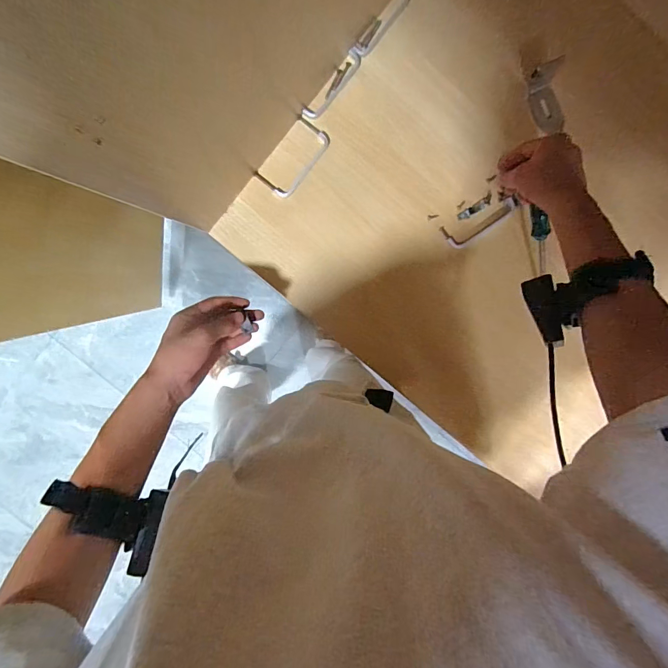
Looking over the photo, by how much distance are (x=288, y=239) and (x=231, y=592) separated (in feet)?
1.421

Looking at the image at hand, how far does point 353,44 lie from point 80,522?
613mm

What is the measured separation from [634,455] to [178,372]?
38.3 centimetres

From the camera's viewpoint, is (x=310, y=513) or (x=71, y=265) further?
(x=71, y=265)

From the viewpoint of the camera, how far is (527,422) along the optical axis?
0.602 m

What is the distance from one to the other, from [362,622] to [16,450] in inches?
64.96

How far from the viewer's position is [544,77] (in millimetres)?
525

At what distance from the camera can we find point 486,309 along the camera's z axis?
577 millimetres

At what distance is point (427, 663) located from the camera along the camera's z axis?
167 mm

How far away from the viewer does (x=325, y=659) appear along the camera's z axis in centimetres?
17.7

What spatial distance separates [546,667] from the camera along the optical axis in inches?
6.22

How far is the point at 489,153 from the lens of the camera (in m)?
0.551

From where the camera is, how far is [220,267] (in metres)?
1.270

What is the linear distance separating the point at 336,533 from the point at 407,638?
0.282 ft

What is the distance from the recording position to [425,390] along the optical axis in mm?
596

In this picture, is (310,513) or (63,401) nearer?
(310,513)

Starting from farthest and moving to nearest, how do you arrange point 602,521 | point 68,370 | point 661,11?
1. point 68,370
2. point 661,11
3. point 602,521

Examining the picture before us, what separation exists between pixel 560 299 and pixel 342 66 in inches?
15.74

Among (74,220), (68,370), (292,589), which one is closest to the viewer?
(292,589)

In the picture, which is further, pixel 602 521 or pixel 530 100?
pixel 530 100

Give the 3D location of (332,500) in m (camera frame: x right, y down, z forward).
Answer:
(-0.001, 0.120, 0.296)

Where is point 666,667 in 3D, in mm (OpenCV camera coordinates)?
(123, 124, 158)

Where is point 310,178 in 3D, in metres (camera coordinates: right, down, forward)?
(-0.032, -0.213, 0.543)
